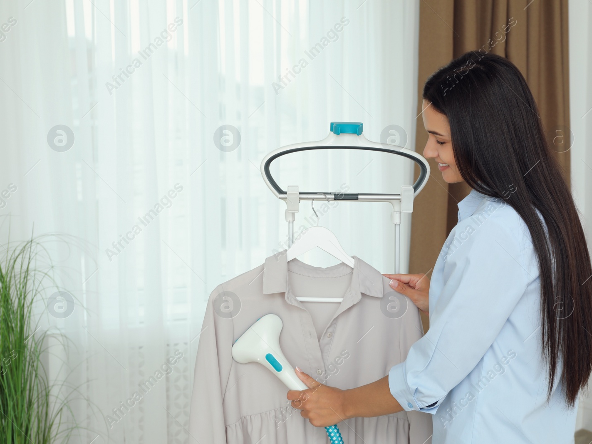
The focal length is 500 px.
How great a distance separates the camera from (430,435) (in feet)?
3.84

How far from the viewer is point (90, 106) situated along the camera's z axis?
6.05ft

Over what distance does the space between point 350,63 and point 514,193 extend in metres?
1.40

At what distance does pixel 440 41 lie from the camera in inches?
84.0

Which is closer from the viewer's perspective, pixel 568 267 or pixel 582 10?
pixel 568 267

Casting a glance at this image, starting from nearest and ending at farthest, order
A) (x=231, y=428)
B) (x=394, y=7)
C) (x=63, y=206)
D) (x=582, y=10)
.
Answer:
(x=231, y=428), (x=63, y=206), (x=394, y=7), (x=582, y=10)

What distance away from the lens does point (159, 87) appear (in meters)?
1.92

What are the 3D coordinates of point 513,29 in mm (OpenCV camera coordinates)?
(1021, -906, 2342)

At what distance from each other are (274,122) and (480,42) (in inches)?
41.8

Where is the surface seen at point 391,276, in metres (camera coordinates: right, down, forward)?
(0.24, 0.13, 1.24)

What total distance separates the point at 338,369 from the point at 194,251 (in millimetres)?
980

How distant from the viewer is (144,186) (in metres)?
1.91

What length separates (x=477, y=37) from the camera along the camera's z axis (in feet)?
7.62

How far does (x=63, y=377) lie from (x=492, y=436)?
157 centimetres

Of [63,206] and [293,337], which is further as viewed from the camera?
[63,206]

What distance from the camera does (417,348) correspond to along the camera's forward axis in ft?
3.12

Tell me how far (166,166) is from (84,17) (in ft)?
1.94

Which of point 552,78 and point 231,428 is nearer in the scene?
point 231,428

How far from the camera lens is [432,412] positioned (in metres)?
0.97

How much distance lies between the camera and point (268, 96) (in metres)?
2.05

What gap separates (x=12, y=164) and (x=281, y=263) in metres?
1.20

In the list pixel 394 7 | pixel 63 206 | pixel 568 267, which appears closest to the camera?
pixel 568 267

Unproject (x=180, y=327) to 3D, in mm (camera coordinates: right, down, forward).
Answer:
(-460, 423, 2032)
